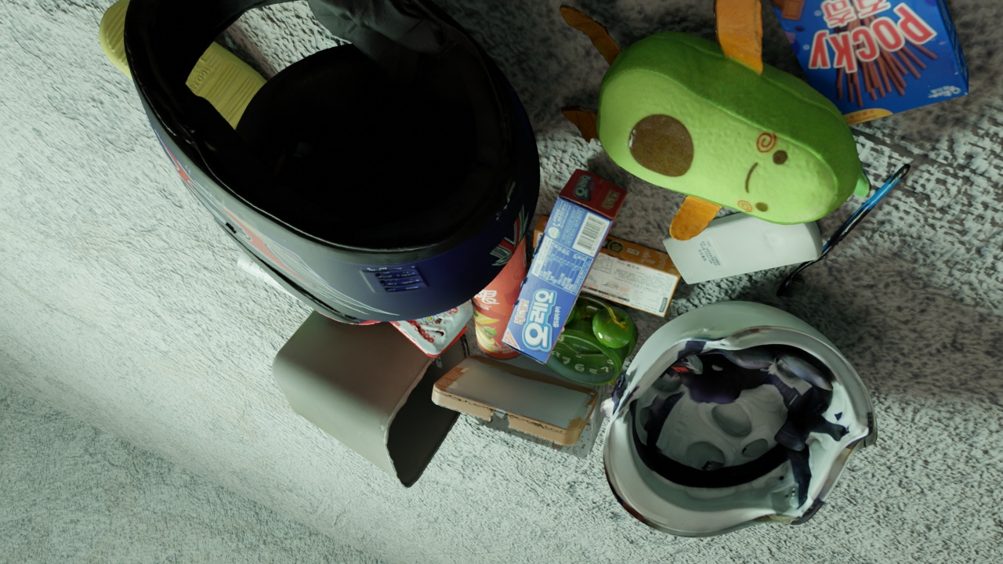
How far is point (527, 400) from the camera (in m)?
0.859
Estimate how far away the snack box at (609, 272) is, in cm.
74.8
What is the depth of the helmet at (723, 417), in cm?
72.6
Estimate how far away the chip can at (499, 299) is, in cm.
81.3
